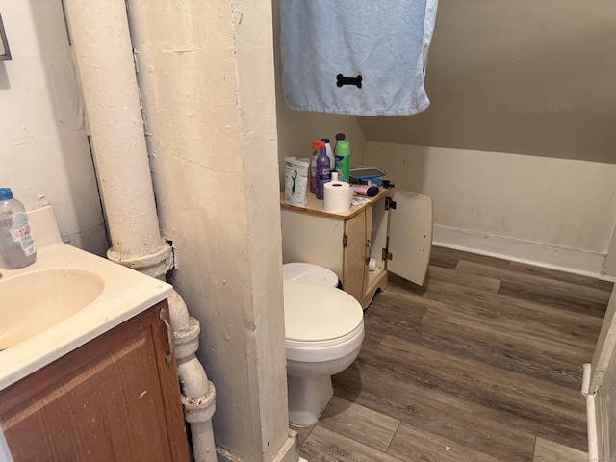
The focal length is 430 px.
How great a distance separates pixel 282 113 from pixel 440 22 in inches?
33.2

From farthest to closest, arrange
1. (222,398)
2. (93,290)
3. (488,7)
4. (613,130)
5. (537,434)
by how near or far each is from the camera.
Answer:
(613,130) > (488,7) > (537,434) > (222,398) > (93,290)

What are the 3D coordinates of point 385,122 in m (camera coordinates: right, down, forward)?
(0.50, -0.70, 2.81)

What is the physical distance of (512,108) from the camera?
2354 mm

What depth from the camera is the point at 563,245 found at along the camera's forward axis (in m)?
2.65

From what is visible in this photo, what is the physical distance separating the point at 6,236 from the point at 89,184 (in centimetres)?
25

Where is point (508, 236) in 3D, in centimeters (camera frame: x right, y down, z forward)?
(130, 3, 279)

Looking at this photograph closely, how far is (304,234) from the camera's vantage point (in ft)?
6.45

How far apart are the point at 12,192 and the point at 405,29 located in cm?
137

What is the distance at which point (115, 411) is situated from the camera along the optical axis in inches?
33.9

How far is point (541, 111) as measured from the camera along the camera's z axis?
7.55ft

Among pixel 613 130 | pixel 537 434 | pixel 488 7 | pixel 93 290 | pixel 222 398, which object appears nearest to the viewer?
pixel 93 290

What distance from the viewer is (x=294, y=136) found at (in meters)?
2.22

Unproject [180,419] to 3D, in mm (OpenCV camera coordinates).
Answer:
(-306, 451, 1037)

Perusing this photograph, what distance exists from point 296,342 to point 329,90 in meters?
1.07

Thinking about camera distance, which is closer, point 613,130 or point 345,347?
point 345,347

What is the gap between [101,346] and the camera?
0.80 metres

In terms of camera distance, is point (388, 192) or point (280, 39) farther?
point (388, 192)

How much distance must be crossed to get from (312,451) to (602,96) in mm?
2089

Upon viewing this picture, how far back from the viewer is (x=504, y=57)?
208 centimetres

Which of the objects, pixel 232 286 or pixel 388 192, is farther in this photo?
pixel 388 192

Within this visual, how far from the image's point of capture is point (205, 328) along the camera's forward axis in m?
1.16

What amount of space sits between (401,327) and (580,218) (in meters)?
1.36
